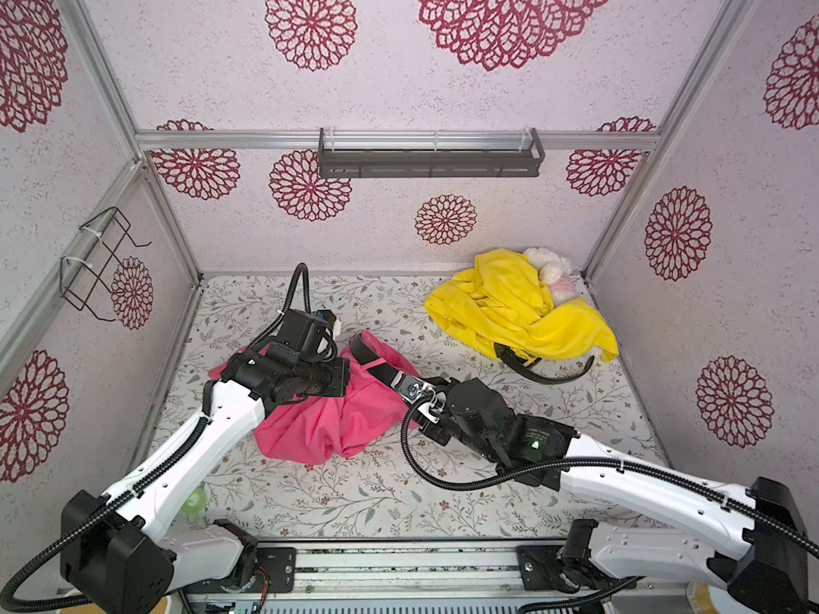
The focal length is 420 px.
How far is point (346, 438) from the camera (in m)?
0.825
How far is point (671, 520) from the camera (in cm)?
46.2
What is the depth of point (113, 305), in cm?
90.2
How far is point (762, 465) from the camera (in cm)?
73.4
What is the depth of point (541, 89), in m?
0.876
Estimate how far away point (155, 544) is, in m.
0.424
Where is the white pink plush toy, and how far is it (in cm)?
(554, 269), 102.5 cm
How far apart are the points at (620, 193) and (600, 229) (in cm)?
11.6
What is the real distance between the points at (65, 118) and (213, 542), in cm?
76.8
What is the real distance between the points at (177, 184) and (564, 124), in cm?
93.5
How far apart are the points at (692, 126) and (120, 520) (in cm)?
120.9
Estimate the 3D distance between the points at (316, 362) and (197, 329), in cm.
59.2
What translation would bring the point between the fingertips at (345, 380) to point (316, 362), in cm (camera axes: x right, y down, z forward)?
-3.8, -4.9, -12.5
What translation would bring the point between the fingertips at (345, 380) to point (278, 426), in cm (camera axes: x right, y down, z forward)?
-14.1, 10.2, 5.8
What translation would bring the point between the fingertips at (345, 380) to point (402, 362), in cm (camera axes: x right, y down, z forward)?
11.9, -1.4, 17.0
